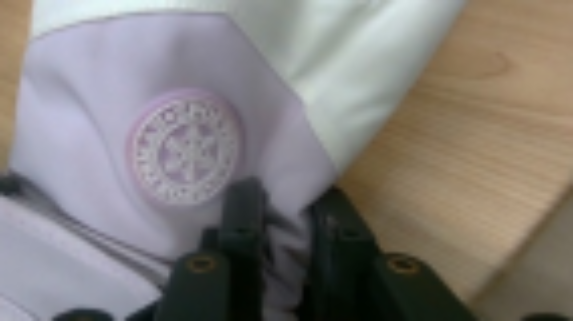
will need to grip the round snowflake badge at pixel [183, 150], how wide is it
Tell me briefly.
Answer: The physical width of the round snowflake badge at pixel [183, 150] comes out to 27 millimeters.
